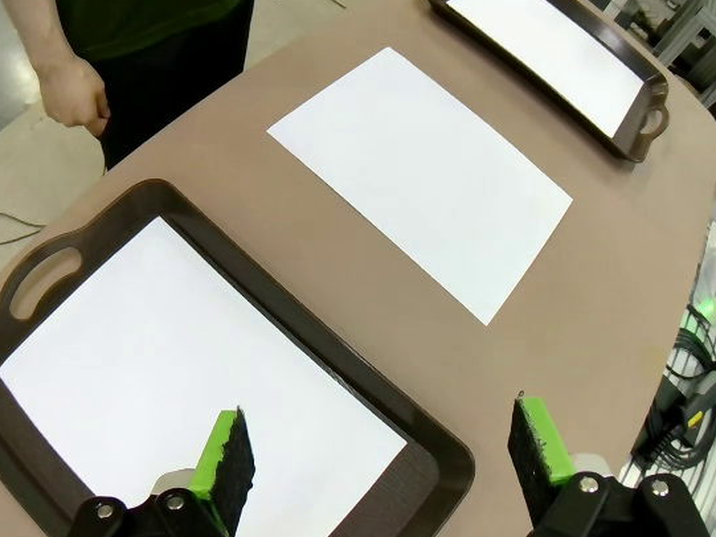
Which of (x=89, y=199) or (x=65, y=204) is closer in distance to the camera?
(x=89, y=199)

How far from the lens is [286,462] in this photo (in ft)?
1.186

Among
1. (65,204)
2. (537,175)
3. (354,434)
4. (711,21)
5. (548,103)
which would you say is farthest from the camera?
(711,21)

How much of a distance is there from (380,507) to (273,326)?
0.178 metres

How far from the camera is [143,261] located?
393mm

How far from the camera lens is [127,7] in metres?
0.464

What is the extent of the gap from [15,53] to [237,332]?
1.924 metres

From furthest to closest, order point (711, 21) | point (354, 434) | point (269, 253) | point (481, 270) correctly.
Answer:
point (711, 21), point (481, 270), point (269, 253), point (354, 434)

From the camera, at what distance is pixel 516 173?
0.532 meters

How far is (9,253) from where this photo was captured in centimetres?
120.9

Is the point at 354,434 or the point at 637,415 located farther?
the point at 637,415

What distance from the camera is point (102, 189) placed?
0.411m

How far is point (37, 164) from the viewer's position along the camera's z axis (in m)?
1.329

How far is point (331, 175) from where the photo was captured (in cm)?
47.2

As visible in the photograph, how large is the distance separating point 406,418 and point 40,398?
0.312 metres

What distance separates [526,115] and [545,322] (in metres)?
0.274

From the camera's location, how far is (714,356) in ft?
2.282

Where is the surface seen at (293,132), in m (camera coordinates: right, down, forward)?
(-0.067, -0.140, 0.480)

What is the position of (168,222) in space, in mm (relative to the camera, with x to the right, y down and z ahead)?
(-171, -41, 410)

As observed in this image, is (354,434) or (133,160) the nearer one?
(354,434)

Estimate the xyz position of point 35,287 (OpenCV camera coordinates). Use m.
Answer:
(-0.288, 0.017, 0.360)

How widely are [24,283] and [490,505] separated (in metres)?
0.468

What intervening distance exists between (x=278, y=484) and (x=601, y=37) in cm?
81.7
